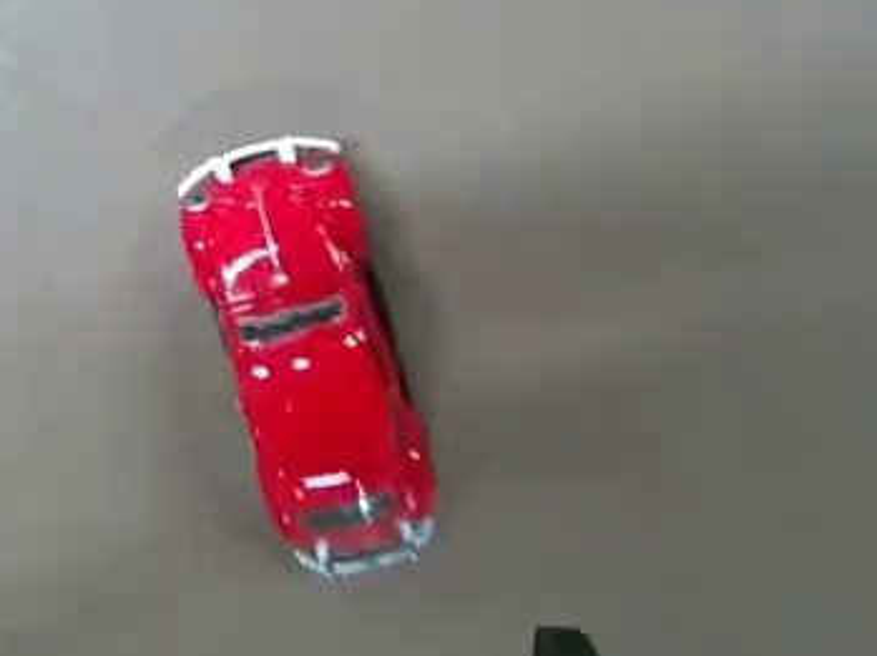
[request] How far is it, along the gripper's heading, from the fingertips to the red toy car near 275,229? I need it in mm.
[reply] 91 millimetres.
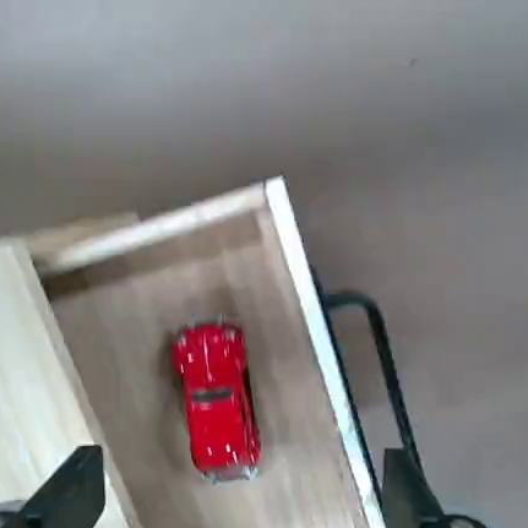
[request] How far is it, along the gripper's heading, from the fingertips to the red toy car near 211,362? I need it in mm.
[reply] 133 millimetres.
